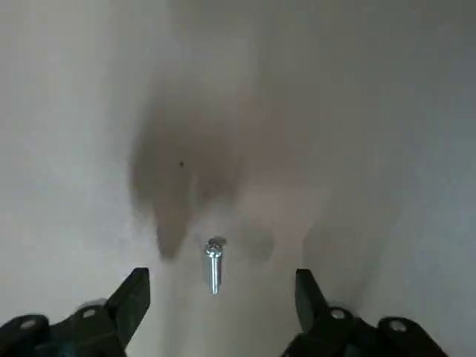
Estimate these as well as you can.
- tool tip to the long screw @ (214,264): 8 millimetres.
